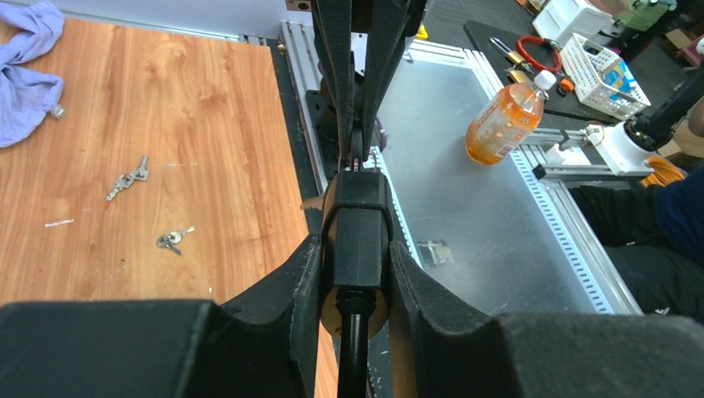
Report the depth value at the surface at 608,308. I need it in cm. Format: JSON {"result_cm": 66.2}
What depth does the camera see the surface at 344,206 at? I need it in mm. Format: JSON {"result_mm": 128}
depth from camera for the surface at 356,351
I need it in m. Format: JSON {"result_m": 0.106}
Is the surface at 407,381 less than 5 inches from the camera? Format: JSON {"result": true}
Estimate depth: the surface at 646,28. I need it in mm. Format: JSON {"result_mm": 3215}
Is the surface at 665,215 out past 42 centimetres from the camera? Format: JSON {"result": true}
